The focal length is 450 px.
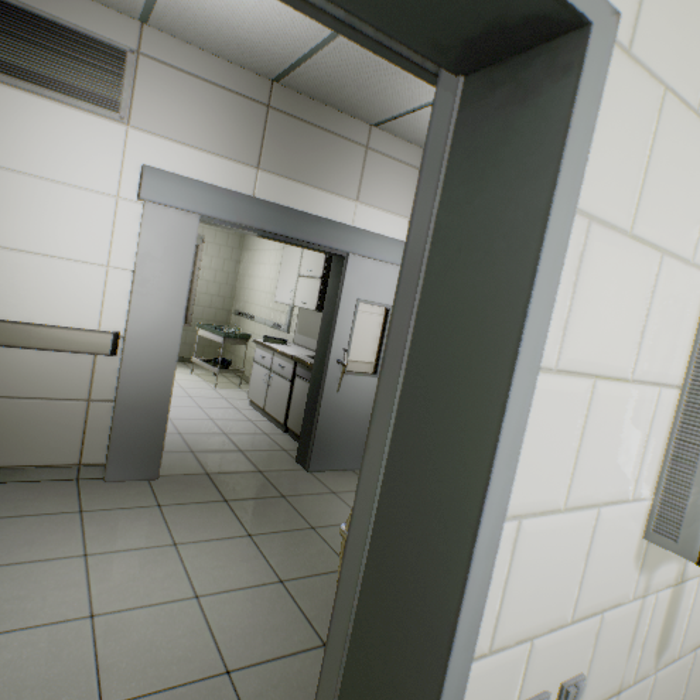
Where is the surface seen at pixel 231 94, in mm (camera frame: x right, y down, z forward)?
(-927, -1982, 3389)

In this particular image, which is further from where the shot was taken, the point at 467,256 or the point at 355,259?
the point at 355,259

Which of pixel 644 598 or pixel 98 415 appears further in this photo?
pixel 98 415

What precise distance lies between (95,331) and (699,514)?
335cm

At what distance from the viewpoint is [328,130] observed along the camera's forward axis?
3.91 metres

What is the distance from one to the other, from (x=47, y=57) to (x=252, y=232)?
172 centimetres

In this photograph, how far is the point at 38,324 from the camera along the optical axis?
2920mm

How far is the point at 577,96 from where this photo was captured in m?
0.65

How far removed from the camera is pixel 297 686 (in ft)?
6.49

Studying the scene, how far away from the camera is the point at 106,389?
3.29 m

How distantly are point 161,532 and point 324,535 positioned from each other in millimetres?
1119

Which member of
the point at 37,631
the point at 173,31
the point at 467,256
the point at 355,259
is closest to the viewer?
the point at 467,256

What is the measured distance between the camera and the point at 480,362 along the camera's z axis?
2.42 ft

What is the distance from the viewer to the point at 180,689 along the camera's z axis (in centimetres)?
183

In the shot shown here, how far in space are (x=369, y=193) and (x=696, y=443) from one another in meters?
3.70

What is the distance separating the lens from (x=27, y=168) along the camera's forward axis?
2.76 m

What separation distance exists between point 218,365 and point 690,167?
6.65m

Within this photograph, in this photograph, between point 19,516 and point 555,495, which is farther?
point 19,516

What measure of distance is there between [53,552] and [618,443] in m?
2.82

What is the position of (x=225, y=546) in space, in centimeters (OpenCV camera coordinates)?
(-80, 125, 287)

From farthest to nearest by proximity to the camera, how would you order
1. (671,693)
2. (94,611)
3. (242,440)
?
1. (242,440)
2. (94,611)
3. (671,693)

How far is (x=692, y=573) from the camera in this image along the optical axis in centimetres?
129

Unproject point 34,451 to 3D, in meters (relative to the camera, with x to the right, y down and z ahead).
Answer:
(-2.26, 0.73, 3.09)
